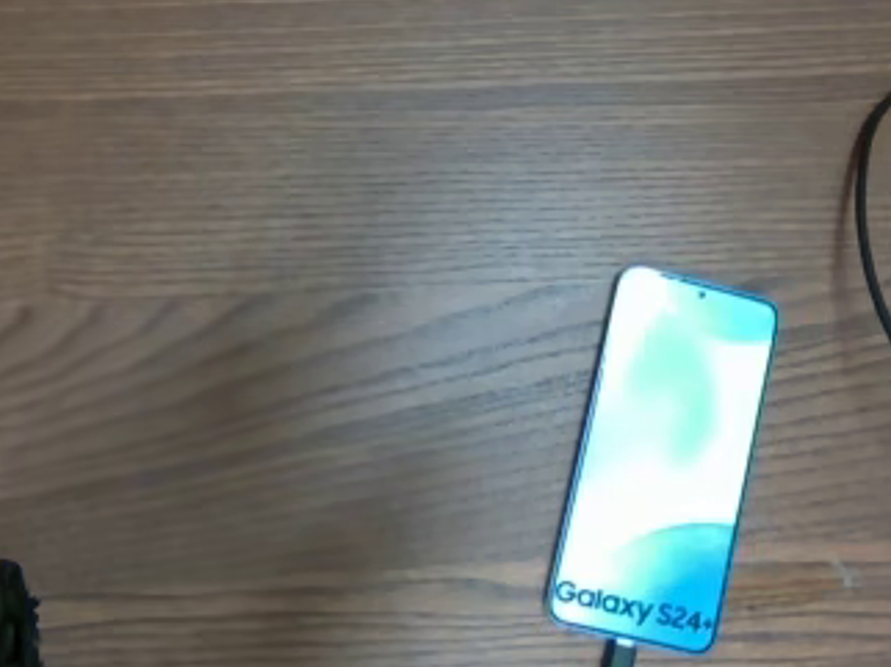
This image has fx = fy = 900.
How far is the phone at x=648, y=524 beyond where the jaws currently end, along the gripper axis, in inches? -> roughly 9.2 in
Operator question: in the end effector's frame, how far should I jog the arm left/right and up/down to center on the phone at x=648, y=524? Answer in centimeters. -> 7.7 cm to the right and 18.9 cm down
